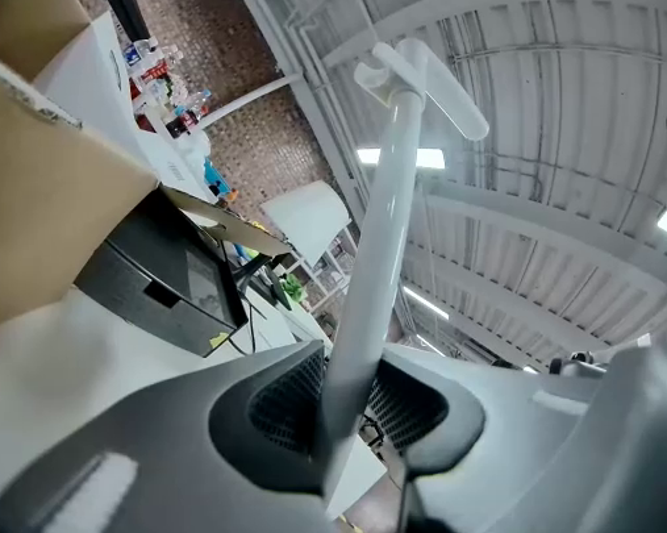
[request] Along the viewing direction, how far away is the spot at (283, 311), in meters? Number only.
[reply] 0.93
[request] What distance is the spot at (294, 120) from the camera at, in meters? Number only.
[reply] 2.44
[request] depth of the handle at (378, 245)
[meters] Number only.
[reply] 0.08
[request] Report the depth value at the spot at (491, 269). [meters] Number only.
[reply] 2.57
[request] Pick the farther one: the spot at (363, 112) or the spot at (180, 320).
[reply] spot at (363, 112)
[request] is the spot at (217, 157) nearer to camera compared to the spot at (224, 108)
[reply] Nope
